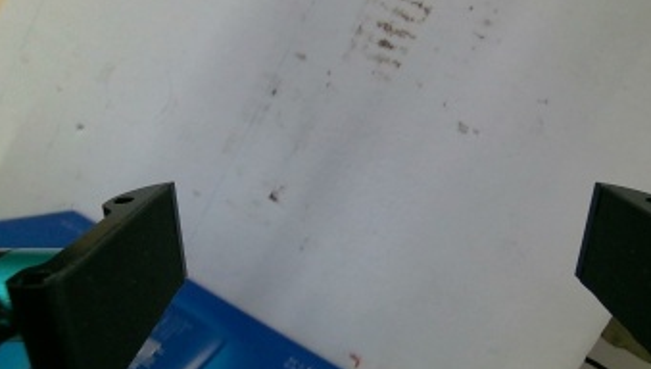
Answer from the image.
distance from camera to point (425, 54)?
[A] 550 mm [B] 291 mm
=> [B] 291 mm
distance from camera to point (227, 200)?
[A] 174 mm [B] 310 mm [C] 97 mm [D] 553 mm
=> [B] 310 mm
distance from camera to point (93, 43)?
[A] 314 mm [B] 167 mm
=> [A] 314 mm
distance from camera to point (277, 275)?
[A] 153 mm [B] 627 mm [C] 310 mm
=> [C] 310 mm
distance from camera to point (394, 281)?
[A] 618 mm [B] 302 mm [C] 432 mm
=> [B] 302 mm
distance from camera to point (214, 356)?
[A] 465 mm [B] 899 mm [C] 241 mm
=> [C] 241 mm
